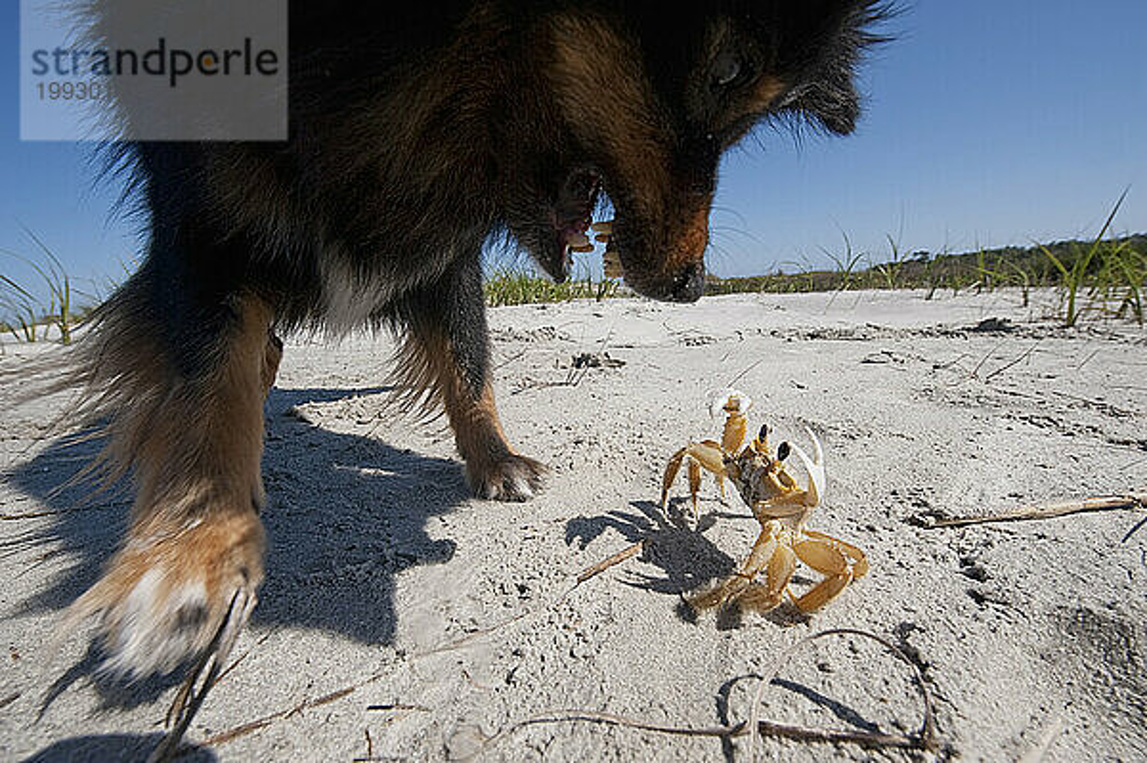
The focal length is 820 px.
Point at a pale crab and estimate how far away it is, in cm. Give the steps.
Location: (767, 511)
Endpoints: (712, 406), (817, 609)
Apparent size = √((817 − 712)² + (609 − 406)²) = 229 px
Real size ≈ 9.2 cm
Depth = focal length × real size / apparent size = 820 × 9.2 / 229 = 32.9 cm
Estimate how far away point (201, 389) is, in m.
0.358
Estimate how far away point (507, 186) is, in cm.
38.8
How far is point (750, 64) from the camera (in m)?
0.352
